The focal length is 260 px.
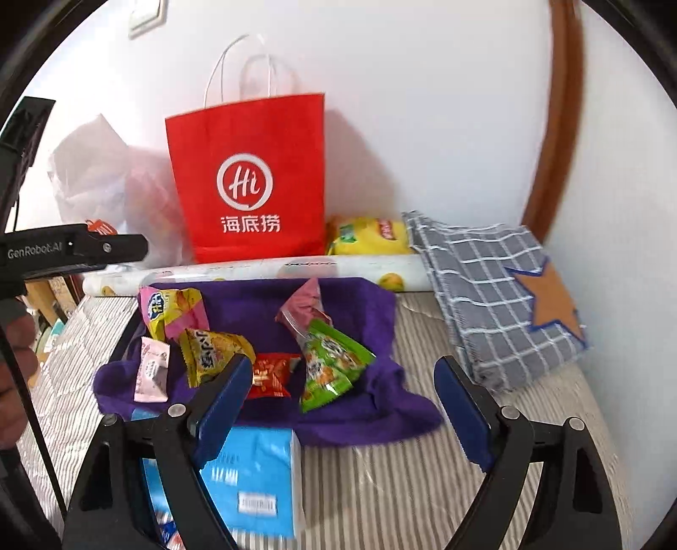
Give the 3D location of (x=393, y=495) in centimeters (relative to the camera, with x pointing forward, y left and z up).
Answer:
(17.2, -4.3, -18.1)

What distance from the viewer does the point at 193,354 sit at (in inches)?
9.05

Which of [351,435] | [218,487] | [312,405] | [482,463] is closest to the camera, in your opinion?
[482,463]

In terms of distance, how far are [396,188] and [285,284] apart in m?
0.27

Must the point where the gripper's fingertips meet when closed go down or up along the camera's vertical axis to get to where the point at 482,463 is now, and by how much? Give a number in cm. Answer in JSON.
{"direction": "down", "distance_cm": 1.6}

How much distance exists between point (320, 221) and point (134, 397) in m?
0.34

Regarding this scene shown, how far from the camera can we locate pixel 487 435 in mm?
60

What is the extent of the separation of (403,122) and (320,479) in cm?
50.1

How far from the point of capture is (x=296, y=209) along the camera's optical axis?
0.35 metres

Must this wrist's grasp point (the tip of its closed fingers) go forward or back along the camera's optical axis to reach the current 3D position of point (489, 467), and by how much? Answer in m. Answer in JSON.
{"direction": "back", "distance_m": 0.076}

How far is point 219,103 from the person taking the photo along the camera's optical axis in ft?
1.03

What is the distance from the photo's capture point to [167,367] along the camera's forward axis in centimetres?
23.1

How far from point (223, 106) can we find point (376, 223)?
0.32 metres

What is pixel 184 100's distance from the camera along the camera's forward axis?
0.30 meters

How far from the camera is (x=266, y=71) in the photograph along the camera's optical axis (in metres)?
0.29

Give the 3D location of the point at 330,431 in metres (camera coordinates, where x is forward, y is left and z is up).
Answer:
(0.191, 0.011, -0.118)

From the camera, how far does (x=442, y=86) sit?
1.050ft

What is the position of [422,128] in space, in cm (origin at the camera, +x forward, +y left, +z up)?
(37.6, -13.6, 27.5)

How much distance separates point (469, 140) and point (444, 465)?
0.50m

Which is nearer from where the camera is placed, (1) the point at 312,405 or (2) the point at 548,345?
(1) the point at 312,405

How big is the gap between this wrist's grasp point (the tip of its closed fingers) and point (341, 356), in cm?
11.0

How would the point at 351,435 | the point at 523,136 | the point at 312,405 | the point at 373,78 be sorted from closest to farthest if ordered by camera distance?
the point at 351,435 < the point at 312,405 < the point at 373,78 < the point at 523,136

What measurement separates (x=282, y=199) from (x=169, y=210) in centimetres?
22.1

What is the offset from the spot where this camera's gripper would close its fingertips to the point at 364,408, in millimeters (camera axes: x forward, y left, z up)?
(94, -17, -75)

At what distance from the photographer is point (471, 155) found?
40.6 cm

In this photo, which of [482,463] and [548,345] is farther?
[548,345]

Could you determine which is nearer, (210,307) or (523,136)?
(210,307)
